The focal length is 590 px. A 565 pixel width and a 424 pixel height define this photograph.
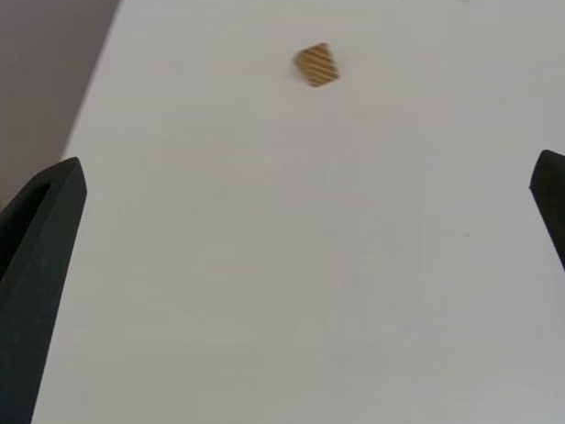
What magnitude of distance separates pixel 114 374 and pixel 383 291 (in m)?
0.180

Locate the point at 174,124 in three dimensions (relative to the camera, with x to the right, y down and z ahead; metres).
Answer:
(-0.094, -0.076, 0.512)

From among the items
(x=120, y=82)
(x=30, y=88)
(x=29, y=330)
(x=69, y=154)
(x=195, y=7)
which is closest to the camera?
(x=29, y=330)

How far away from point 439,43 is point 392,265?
0.243 meters

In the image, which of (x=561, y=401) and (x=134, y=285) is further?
(x=134, y=285)

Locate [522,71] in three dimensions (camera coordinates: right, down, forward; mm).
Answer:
(202, -119, 500)

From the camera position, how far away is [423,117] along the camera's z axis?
0.481m

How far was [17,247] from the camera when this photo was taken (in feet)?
0.322

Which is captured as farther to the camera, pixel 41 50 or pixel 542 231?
pixel 41 50

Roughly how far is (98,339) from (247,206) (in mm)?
141

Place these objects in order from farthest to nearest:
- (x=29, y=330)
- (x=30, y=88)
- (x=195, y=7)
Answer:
(x=30, y=88)
(x=195, y=7)
(x=29, y=330)

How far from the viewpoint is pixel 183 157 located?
48.6 centimetres

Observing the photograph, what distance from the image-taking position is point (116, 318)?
400 millimetres

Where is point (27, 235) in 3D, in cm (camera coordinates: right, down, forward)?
(-4.2, 0.4, 9.5)

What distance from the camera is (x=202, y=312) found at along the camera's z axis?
1.294 feet

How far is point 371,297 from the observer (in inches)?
15.17

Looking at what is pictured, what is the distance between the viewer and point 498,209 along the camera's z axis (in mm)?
416

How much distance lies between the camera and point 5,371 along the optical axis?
0.080m

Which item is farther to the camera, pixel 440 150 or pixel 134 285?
pixel 440 150

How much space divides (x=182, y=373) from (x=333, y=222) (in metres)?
0.147

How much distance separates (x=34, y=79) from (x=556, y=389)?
77.9cm

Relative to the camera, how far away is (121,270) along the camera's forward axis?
423 millimetres

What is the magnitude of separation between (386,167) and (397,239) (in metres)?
0.068
